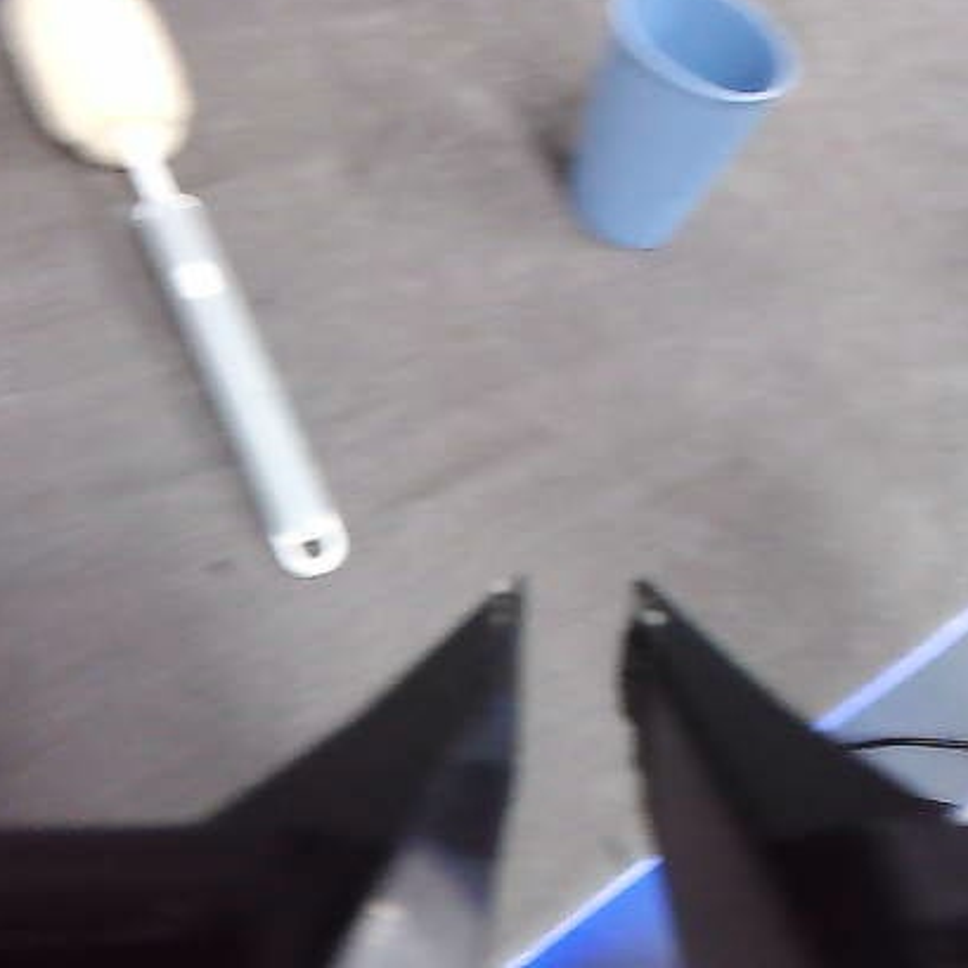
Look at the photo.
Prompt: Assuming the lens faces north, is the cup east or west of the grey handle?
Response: East.

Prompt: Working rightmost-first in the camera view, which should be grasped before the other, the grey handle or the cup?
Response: The cup.

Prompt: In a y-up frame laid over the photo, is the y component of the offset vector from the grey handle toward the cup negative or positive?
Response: Positive.

